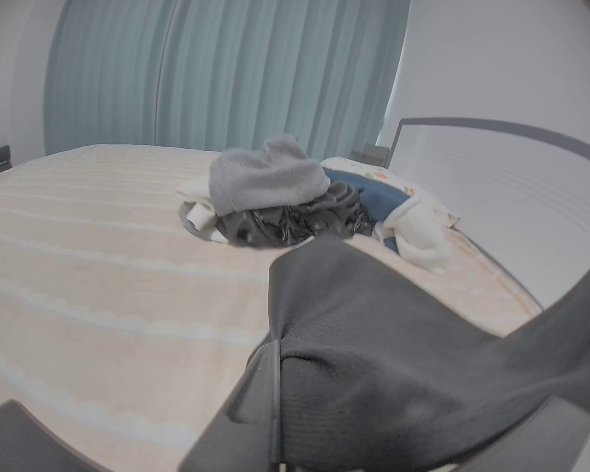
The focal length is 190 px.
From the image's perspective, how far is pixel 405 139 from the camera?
3.209ft

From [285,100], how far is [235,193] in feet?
4.434

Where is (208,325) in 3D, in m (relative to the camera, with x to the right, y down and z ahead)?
(-0.071, 0.073, 0.140)

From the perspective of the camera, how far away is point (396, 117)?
1.132 meters

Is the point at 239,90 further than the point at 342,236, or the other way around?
the point at 239,90

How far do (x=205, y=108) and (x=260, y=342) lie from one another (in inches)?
62.50

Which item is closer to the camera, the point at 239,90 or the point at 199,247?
the point at 199,247

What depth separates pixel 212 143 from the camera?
131.6cm

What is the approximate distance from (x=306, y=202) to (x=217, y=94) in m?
1.409

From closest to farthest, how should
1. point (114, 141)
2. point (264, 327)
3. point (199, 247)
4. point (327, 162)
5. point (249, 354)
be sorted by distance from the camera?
point (249, 354) → point (264, 327) → point (199, 247) → point (327, 162) → point (114, 141)

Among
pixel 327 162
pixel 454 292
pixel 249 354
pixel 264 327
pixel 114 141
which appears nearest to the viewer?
pixel 249 354

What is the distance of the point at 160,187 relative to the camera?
1.219 ft

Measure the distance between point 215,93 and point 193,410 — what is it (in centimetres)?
162.7

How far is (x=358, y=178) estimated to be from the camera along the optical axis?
37.3cm

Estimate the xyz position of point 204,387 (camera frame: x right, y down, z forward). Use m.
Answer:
(-0.059, 0.100, 0.098)

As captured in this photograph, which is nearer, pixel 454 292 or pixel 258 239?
pixel 258 239

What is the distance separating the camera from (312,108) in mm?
1258

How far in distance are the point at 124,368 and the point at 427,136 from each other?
1.207m

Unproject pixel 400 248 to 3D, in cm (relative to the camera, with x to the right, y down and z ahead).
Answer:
(19.5, 2.1, 33.7)

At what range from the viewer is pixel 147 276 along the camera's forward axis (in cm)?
16.3

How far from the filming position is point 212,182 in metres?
0.212

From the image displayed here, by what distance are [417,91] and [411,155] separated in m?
0.445

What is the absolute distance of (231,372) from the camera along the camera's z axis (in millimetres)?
113
